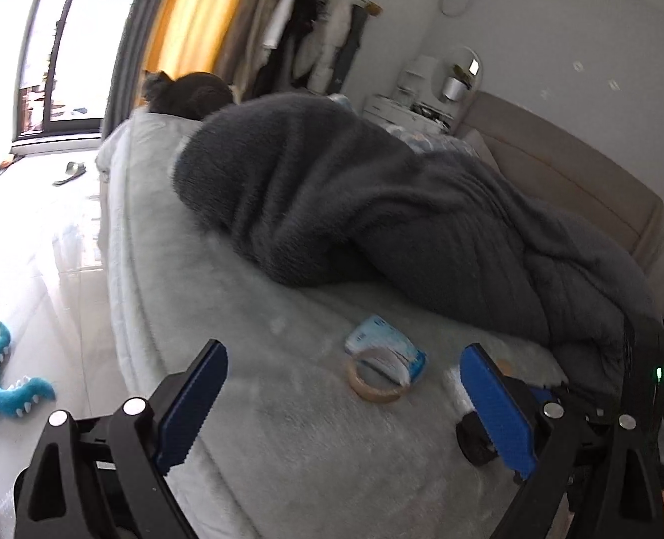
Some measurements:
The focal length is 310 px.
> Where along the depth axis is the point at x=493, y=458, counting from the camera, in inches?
7.8
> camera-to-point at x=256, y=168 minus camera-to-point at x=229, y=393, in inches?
3.7
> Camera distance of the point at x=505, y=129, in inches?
65.6
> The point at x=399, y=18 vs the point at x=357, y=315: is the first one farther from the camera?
yep
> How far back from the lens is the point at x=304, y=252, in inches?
11.7
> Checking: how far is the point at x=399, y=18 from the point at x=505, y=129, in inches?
52.1
